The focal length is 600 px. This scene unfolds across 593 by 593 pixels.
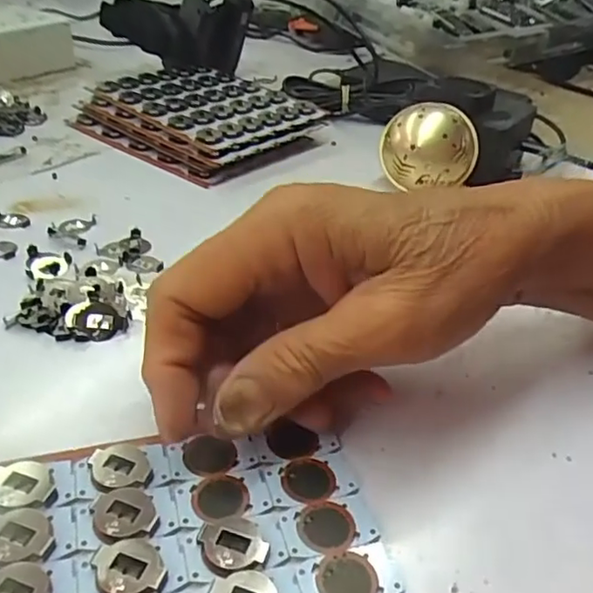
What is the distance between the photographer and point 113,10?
502 mm

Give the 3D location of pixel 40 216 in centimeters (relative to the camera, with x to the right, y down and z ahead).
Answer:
(-14.4, -4.5, 33.9)

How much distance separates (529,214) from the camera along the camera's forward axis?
200mm

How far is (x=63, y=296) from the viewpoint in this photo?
27.8cm

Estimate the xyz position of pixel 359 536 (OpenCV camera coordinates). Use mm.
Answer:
(20, 76, 189)

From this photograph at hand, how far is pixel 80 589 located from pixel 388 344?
0.366 ft

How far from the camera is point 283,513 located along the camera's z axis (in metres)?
0.193

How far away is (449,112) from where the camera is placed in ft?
1.215

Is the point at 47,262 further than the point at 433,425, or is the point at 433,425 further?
the point at 47,262

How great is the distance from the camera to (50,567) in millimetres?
173

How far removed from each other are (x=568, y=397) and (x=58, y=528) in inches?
7.95

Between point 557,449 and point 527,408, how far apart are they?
2.3cm

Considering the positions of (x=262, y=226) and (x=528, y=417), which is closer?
(x=262, y=226)

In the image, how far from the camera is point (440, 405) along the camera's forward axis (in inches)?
9.47

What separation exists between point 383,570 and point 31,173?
320 millimetres

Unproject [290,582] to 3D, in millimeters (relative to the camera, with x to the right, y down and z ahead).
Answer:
(-2, 83, 175)

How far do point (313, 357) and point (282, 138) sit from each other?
0.882 feet

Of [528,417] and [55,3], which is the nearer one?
[528,417]

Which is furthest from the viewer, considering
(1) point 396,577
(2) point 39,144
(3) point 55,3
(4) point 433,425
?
(3) point 55,3

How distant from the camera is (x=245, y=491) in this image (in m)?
0.200

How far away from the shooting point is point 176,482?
20.0cm

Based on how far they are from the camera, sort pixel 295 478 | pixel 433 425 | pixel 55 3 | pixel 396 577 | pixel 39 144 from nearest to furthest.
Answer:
pixel 396 577 < pixel 295 478 < pixel 433 425 < pixel 39 144 < pixel 55 3

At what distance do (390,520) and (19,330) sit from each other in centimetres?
17.1
